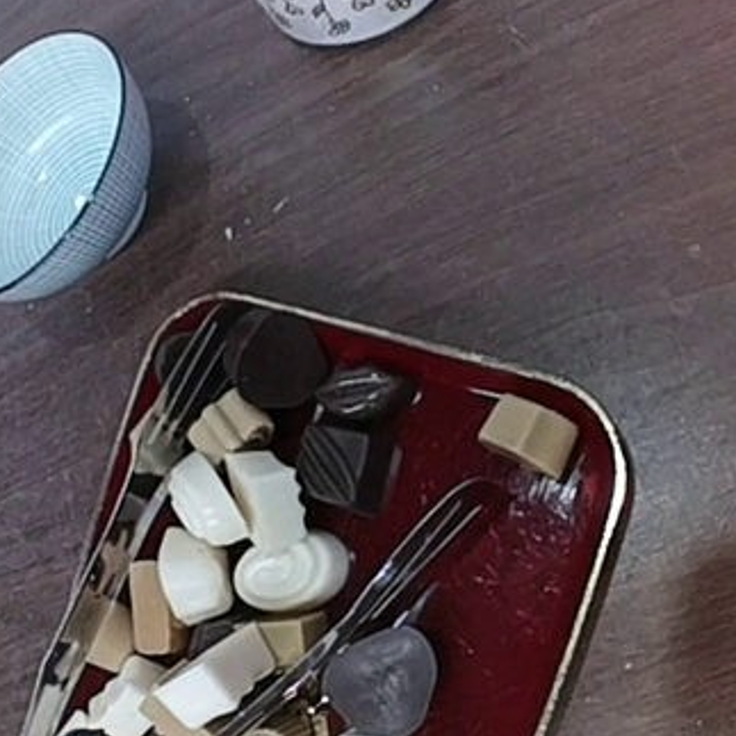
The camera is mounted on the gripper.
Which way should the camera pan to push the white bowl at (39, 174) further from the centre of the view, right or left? Right.
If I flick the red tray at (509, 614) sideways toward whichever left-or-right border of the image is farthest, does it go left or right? Left.
